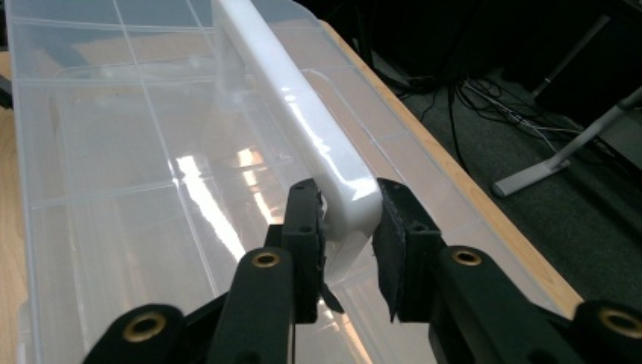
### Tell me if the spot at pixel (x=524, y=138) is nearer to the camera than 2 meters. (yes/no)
yes

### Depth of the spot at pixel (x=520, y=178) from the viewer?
1.39 meters

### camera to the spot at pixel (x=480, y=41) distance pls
1.50 meters

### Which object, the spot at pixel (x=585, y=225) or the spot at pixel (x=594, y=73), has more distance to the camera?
the spot at pixel (x=594, y=73)

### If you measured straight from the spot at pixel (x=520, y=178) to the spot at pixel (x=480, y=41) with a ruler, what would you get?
0.65 meters

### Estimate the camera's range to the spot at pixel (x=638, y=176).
1.56 meters

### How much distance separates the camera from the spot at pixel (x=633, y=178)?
1.57 meters

